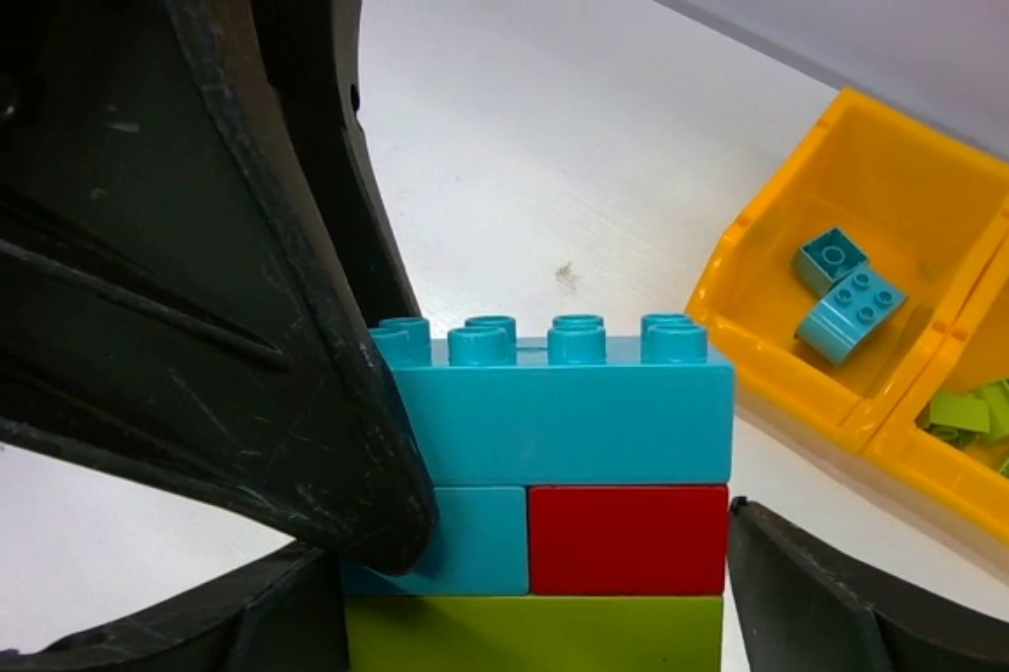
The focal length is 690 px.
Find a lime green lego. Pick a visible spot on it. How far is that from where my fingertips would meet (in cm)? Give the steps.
Where the fingertips would meet: at (555, 515), depth: about 14.9 cm
Lime green lego: at (415, 644), depth: about 11.9 cm
Forward = object depth - fingertip depth = 11.9 - 14.9 = -3.0 cm
Right of the fingertips: about -2.4 cm
Down from the fingertips: about 1.8 cm
Distance = sqrt(forward^2 + right^2 + down^2) = sqrt((-3.0)^2 + (-2.4)^2 + 1.8^2) = 4.2 cm
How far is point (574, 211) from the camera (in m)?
0.467
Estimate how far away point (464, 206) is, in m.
0.471
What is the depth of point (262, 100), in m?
0.087
